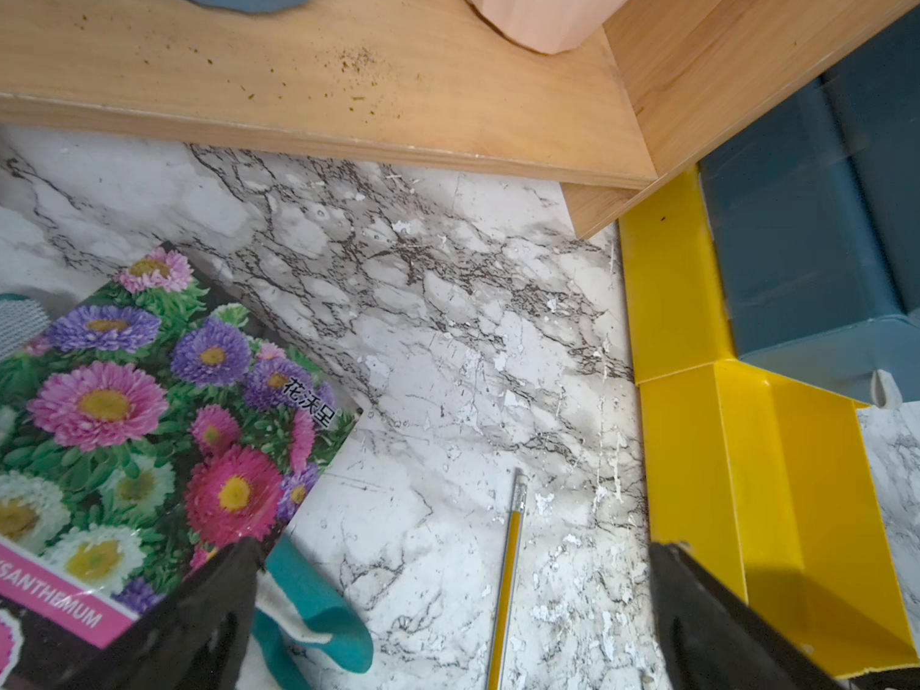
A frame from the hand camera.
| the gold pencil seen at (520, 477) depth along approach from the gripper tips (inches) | 4.6 |
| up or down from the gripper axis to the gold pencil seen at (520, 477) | down |
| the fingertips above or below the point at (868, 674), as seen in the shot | above |
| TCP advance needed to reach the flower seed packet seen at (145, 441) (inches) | 2.2 |
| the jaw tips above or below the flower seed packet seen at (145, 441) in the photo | below |
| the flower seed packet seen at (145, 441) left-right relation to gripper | left |
